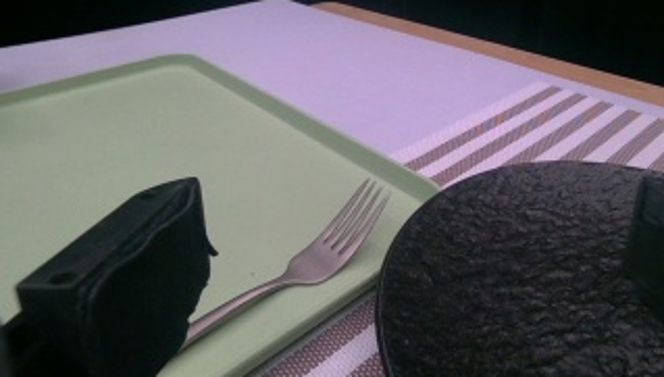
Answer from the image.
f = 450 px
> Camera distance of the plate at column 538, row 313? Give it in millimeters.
about 180 mm
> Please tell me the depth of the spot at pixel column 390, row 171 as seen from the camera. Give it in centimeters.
about 27.8 cm
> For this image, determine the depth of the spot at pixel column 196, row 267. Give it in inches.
about 3.3 in
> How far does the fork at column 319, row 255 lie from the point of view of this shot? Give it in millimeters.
about 231 mm
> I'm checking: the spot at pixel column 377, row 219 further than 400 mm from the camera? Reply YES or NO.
NO
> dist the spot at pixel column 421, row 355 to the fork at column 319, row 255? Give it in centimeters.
about 8.4 cm
